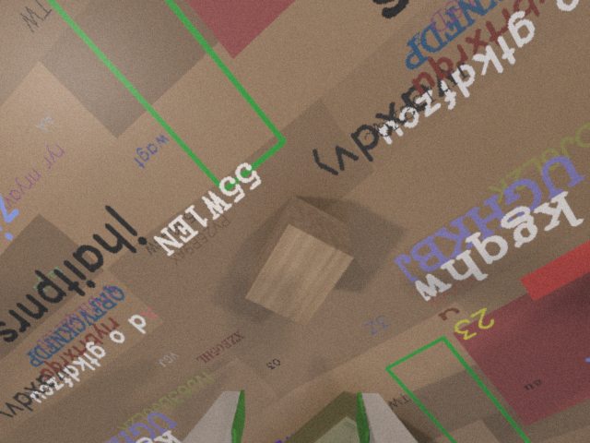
The point at <210, 372> is how far from the camera?
[A] 26 cm
[B] 12 cm
Answer: A
How far from the camera would you say the point at <326, 207> is?
[A] 11 cm
[B] 6 cm
[C] 21 cm
Answer: C
how far away is the block at <300, 262> from the camera in this shot
[A] 47 cm
[B] 77 cm
[C] 18 cm
[D] 29 cm
Answer: C
Which lies at the greater depth: the point at <440, 413> or the point at <171, 119>?
[A] the point at <171, 119>
[B] the point at <440, 413>
Answer: B
Answer this for the image: the point at <494, 44> closer to the camera than the point at <382, 264>?
[A] Yes
[B] No
Answer: A
